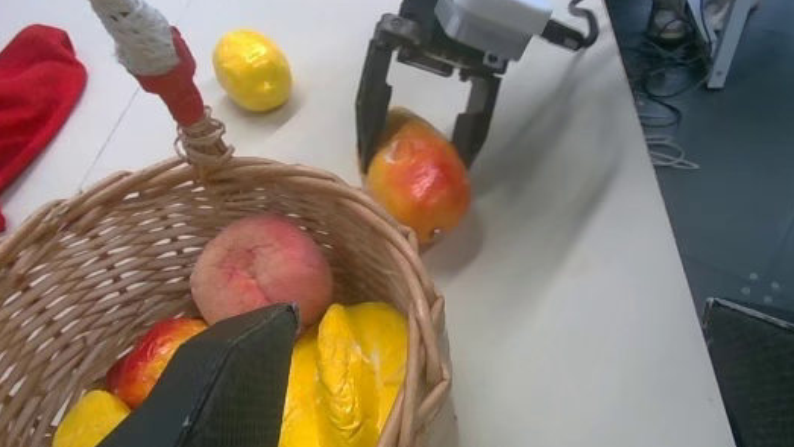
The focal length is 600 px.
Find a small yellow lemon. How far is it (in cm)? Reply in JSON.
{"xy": [254, 73], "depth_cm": 43.7}
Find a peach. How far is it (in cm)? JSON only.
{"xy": [260, 263], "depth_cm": 27.0}
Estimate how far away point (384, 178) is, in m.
0.34
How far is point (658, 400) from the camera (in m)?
0.29
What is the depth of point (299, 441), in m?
0.22
